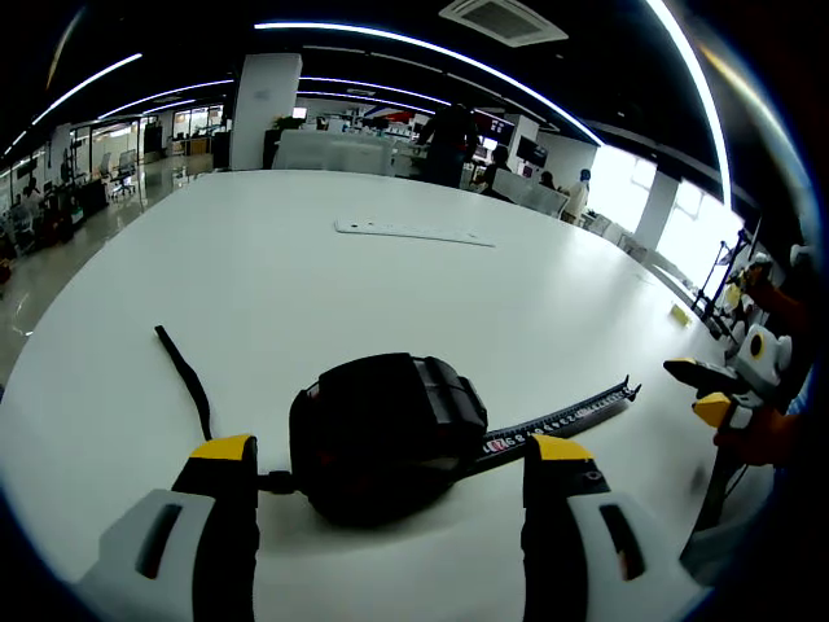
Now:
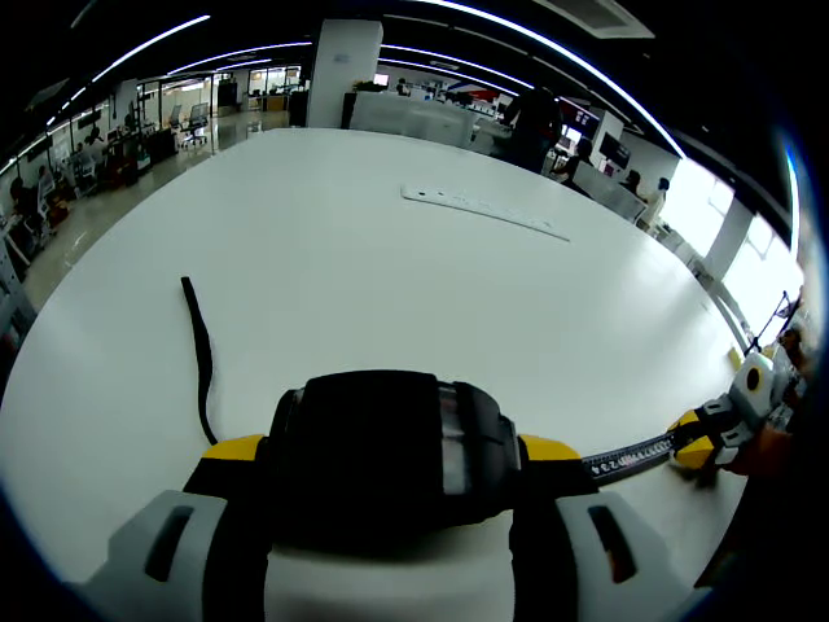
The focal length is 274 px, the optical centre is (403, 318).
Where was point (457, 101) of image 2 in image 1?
[374, 127]
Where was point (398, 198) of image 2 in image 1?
[333, 233]
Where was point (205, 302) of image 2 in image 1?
[185, 348]
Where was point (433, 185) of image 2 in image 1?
[363, 216]
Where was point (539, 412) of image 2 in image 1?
[495, 391]
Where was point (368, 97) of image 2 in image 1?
[290, 135]
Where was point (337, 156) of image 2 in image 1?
[270, 198]
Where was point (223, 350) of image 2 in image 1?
[212, 388]
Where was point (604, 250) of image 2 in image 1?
[528, 248]
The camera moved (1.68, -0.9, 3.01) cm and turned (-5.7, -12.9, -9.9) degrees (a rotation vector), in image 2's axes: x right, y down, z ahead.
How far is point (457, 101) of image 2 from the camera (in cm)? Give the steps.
In image 1: (374, 127)
Lens distortion: too large to triangulate
Depth ≈ 396.5 cm
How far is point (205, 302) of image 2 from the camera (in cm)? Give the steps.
In image 1: (185, 348)
Lens distortion: too large to triangulate
Depth ≈ 16.9 cm
